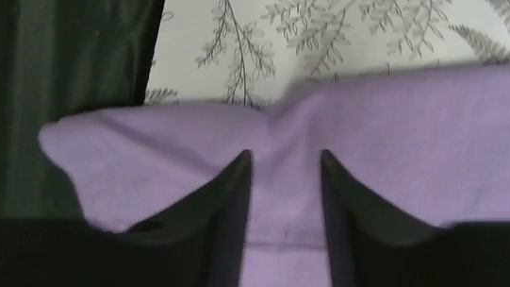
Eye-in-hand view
Input: Side of the purple fabric near 480,143 with respect to the end effector: left or right?
Output: Right
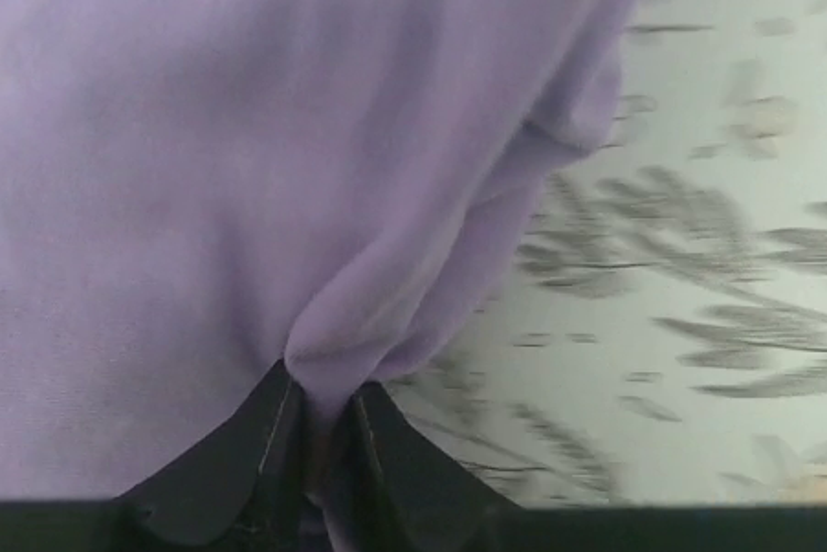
Input: Side of the purple fabric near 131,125 with respect to the end effector: left or right?
Output: Left
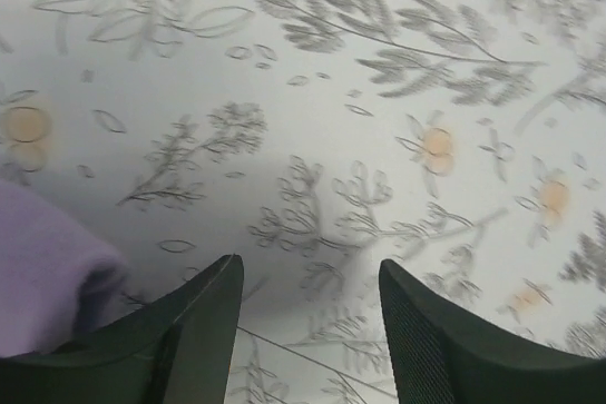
Input: Side of the purple fabric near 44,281 with respect to the end effector: left or right?
Output: Left
